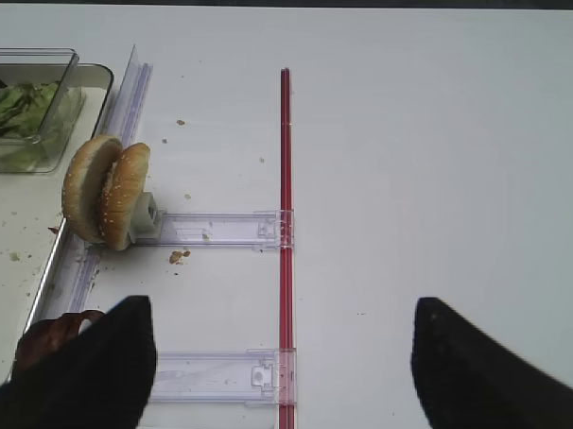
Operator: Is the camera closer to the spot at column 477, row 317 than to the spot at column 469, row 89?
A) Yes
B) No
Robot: A
